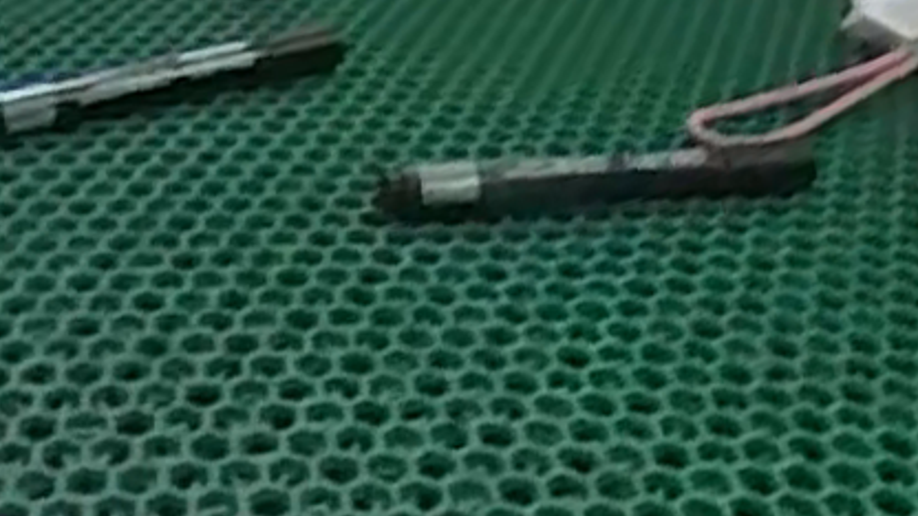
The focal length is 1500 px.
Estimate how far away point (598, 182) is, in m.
0.460
